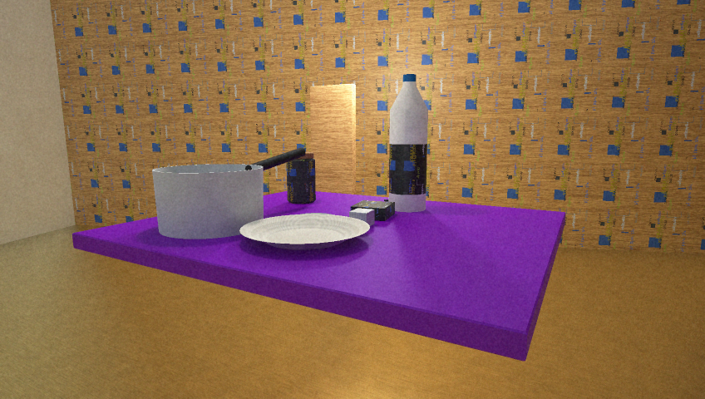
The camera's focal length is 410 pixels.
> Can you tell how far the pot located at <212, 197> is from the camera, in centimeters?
71.1 cm
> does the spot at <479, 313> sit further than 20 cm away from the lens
yep
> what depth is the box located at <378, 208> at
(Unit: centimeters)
85.7 cm
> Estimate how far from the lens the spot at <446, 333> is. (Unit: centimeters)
42.2 cm
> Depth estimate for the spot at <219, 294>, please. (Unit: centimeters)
216.6 cm
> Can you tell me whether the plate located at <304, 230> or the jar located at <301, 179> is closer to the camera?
the plate
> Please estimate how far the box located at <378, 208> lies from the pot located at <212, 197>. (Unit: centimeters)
33.0 cm
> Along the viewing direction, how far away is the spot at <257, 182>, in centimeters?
77.4 cm
